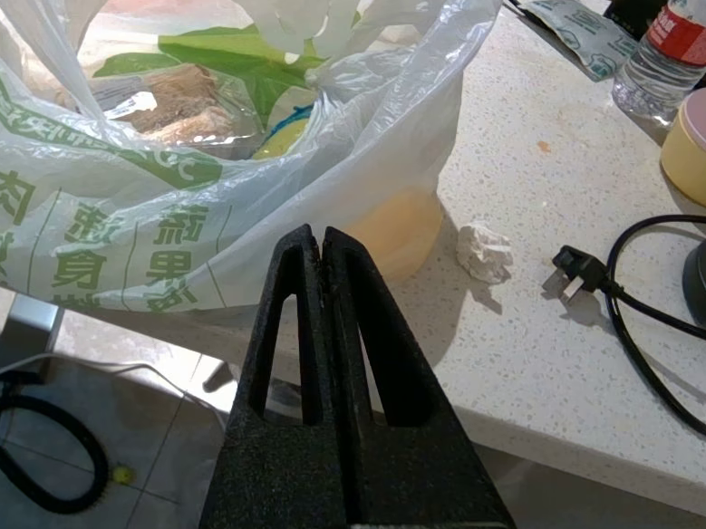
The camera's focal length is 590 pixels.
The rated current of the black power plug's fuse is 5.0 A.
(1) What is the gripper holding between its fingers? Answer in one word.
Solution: Nothing
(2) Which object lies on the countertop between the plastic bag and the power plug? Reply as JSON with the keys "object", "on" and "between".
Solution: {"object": "crumpled white paper", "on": "countertop", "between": ["plastic bag", "power plug"]}
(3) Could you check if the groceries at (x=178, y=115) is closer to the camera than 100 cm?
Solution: Yes.
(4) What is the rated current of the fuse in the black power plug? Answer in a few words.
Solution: 5.0 A
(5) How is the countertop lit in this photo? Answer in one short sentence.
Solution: Bright light falls across the countertop and casts distinct shadows.
